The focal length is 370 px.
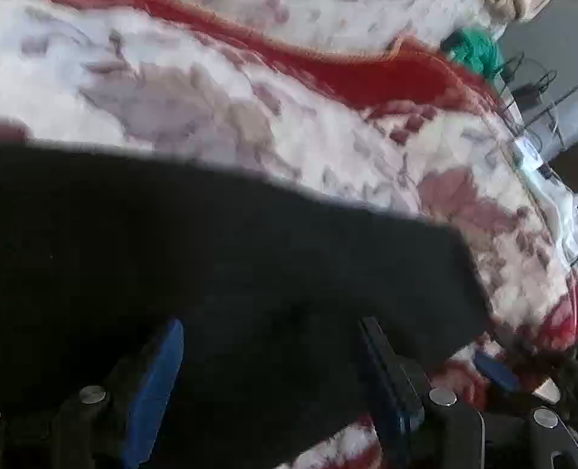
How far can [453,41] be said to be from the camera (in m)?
0.611

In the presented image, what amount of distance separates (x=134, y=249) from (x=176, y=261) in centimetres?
1.7

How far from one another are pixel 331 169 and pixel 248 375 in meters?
0.181

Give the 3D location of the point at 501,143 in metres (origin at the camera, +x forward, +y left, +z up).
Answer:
(0.452, -0.303, 0.128)

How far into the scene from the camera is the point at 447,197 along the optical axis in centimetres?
41.9

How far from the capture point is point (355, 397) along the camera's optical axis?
17.1 cm

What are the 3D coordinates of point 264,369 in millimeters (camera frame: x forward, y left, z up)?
(145, 10, -55)

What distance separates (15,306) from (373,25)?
57.5cm

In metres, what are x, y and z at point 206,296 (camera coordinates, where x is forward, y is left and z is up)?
(0.140, 0.032, -0.024)

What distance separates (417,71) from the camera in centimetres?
49.3

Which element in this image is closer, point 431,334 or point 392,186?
point 431,334

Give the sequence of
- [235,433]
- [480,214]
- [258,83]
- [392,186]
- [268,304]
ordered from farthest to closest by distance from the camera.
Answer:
[480,214]
[392,186]
[258,83]
[268,304]
[235,433]

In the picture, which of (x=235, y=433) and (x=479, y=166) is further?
(x=479, y=166)

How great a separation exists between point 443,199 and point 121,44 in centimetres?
37.8

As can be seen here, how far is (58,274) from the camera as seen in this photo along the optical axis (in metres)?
0.104

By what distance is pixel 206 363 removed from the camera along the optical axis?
13.0 centimetres

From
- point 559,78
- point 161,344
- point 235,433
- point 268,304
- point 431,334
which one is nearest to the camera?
point 161,344

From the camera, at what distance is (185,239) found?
0.142 m

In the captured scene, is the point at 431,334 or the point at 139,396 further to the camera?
the point at 431,334

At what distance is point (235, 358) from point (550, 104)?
116.9 cm

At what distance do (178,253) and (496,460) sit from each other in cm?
12.6

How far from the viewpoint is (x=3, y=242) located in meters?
0.094

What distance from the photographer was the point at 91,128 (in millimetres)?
155
